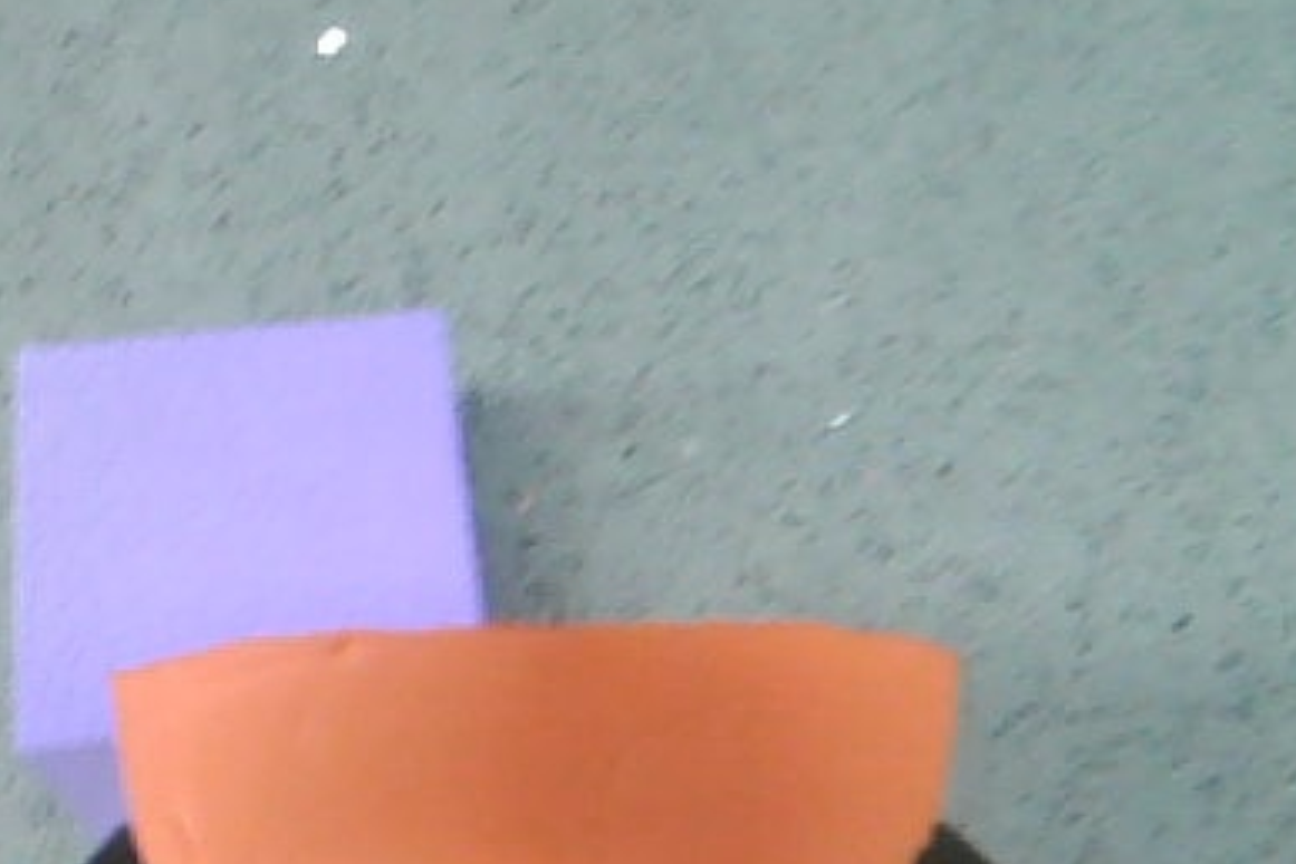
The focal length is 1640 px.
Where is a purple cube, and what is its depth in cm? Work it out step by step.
Location: (249, 480)
Opposite edges: (13, 594), (473, 552)
Size in the image = sqrt((473 - 13)**2 + (594 - 552)**2) = 462 px
Physical size ~ 6.0 cm
Depth = focal length * physical size / size in the image = 1640 * 6.0 / 462 = 21.3 cm
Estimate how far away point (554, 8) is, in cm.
33.6
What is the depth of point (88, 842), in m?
0.260
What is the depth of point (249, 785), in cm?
10.4
